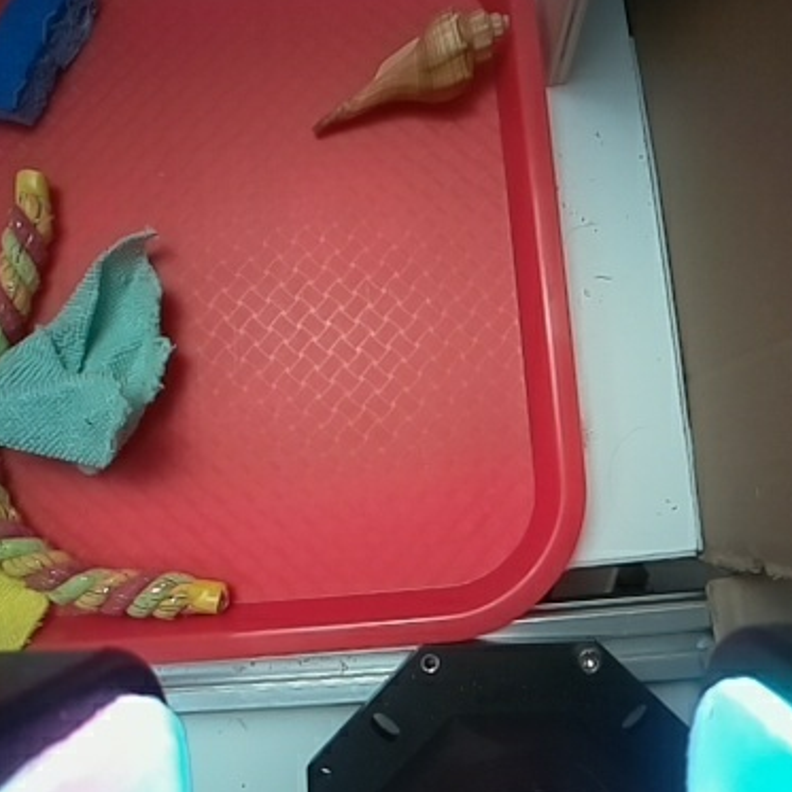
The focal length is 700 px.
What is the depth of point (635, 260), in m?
0.291
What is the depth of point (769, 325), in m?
0.221
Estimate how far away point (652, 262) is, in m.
0.290
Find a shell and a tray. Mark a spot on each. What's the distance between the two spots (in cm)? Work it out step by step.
Shell: pixel (417, 69), depth ≈ 26.7 cm
Tray: pixel (385, 410), depth ≈ 28.6 cm
Difference in the image plane ≈ 13.3 cm
Depth difference = 28.6 - 26.7 = 1.9 cm
Distance = √(difference in the image plane² + depth difference²) = √(13.3² + 1.9²) = 13.4 cm
